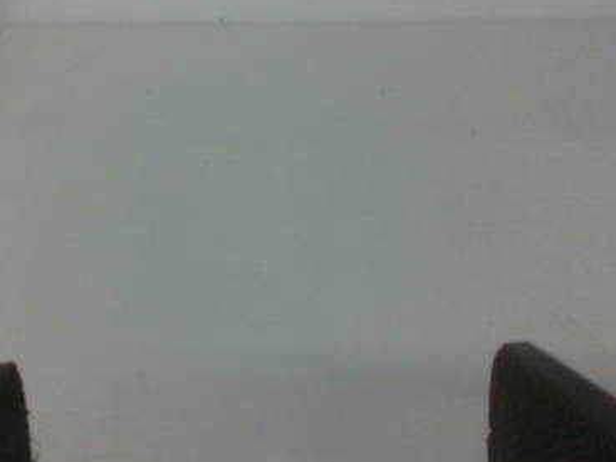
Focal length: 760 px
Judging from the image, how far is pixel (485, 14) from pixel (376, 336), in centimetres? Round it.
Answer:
roughly 39cm
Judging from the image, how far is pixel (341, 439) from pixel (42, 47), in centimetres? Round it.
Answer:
roughly 43cm
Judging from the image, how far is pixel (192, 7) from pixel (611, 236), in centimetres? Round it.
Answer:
roughly 37cm
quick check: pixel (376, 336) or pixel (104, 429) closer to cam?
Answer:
Pixel (104, 429), I think.
